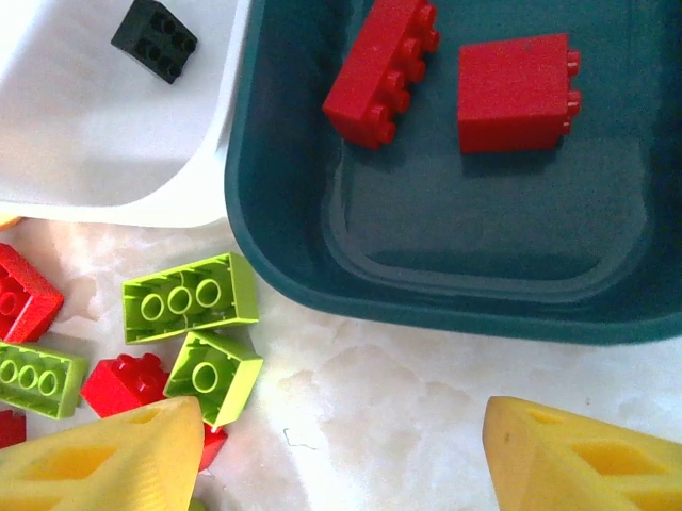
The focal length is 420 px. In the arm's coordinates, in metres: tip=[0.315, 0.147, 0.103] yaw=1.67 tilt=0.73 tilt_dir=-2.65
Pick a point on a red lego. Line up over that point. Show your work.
Red lego: pixel (366, 98)
Going straight down, the gripper lands at: (413, 386)
Gap right in the picture: about -0.008 m
Gap up in the picture: about 0.116 m
Picture right, in the arm's axes = (cos(yaw), sin(yaw)) = (cos(1.67), sin(1.67)) = (-0.099, 0.995)
Picture up, in the arm's axes = (-sin(yaw), cos(yaw)) = (-0.995, -0.099)
Move = gap right * picture right + gap up * picture up = -0.008 * (-0.099, 0.995) + 0.116 * (-0.995, -0.099) = (-0.115, -0.019) m
Target = tip + move = (0.315, 0.147) + (-0.115, -0.019) = (0.200, 0.128) m
Length of the move = sqrt((-0.115)^2 + (-0.019)^2) = 0.117 m
Lined up already (within 0.02 m)? 0.117 >= 0.02, so no
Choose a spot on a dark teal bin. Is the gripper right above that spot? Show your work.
Dark teal bin: pixel (555, 245)
Going straight down, the gripper lands at: (413, 386)
Gap right in the picture: about 0.062 m
Gap up in the picture: about 0.056 m
Picture right, in the arm's axes = (cos(yaw), sin(yaw)) = (cos(1.67), sin(1.67)) = (-0.099, 0.995)
Picture up, in the arm's axes = (-sin(yaw), cos(yaw)) = (-0.995, -0.099)
Move = gap right * picture right + gap up * picture up = 0.062 * (-0.099, 0.995) + 0.056 * (-0.995, -0.099) = (-0.062, 0.056) m
Target = tip + move = (0.315, 0.147) + (-0.062, 0.056) = (0.253, 0.203) m
Length of the move = sqrt((-0.062)^2 + 0.056^2) = 0.084 m
Lined up (within 0.02 m)? 0.084 >= 0.02, so no
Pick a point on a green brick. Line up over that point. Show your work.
Green brick: pixel (209, 293)
Going straight down, the gripper lands at: (413, 386)
Gap right in the picture: about -0.091 m
Gap up in the picture: about 0.043 m
Picture right, in the arm's axes = (cos(yaw), sin(yaw)) = (cos(1.67), sin(1.67)) = (-0.099, 0.995)
Picture up, in the arm's axes = (-sin(yaw), cos(yaw)) = (-0.995, -0.099)
Move = gap right * picture right + gap up * picture up = -0.091 * (-0.099, 0.995) + 0.043 * (-0.995, -0.099) = (-0.034, -0.095) m
Target = tip + move = (0.315, 0.147) + (-0.034, -0.095) = (0.281, 0.052) m
Length of the move = sqrt((-0.034)^2 + (-0.095)^2) = 0.101 m
Lined up already (within 0.02 m)? 0.101 >= 0.02, so no
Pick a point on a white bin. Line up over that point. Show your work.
White bin: pixel (104, 143)
Going straight down, the gripper lands at: (413, 386)
Gap right in the picture: about -0.179 m
Gap up in the picture: about 0.140 m
Picture right, in the arm's axes = (cos(yaw), sin(yaw)) = (cos(1.67), sin(1.67)) = (-0.099, 0.995)
Picture up, in the arm's axes = (-sin(yaw), cos(yaw)) = (-0.995, -0.099)
Move = gap right * picture right + gap up * picture up = -0.179 * (-0.099, 0.995) + 0.140 * (-0.995, -0.099) = (-0.122, -0.192) m
Target = tip + move = (0.315, 0.147) + (-0.122, -0.192) = (0.193, -0.045) m
Length of the move = sqrt((-0.122)^2 + (-0.192)^2) = 0.227 m
Lined up already (within 0.02 m)? 0.227 >= 0.02, so no
